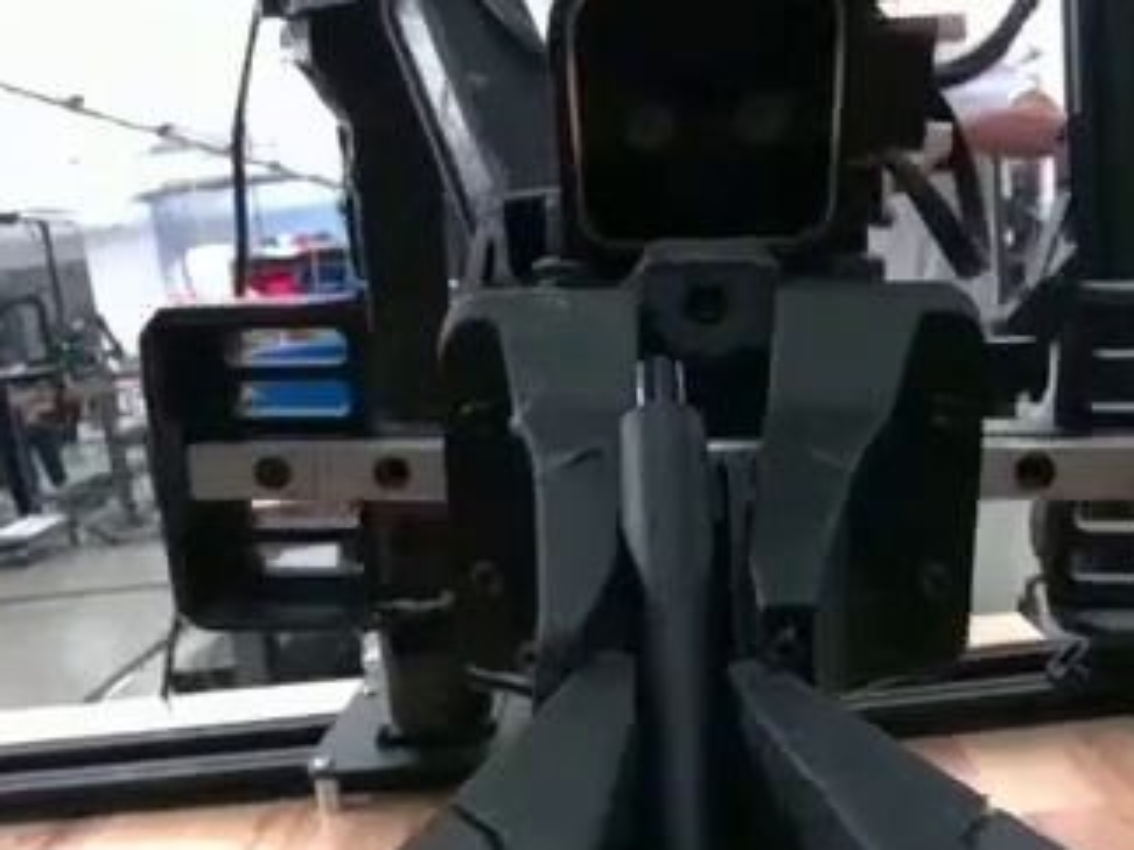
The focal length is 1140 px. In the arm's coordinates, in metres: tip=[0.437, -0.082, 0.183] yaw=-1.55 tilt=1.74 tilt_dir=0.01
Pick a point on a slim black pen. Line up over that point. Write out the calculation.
Slim black pen: at (684, 764)
Going straight down, the gripper lands at: (700, 721)
Error right in the picture ≈ -0.003 m
Error up in the picture ≈ -0.011 m
Picture right, in the arm's axes = (cos(yaw), sin(yaw)) = (cos(-1.55), sin(-1.55)) = (0.021, -1.000)
Picture up, in the arm's axes = (-sin(yaw), cos(yaw)) = (1.000, 0.021)
Move = error right * picture right + error up * picture up = -0.003 * (0.021, -1.000) + (-0.011) * (1.000, 0.021) = (-0.011, 0.003) m
Target = tip + move = (0.437, -0.082) + (-0.011, 0.003) = (0.426, -0.079) m
Length of the move = sqrt((-0.011)^2 + 0.003^2) = 0.011 m
Lined up already (within 0.02 m)? 0.011 < 0.02, so yes
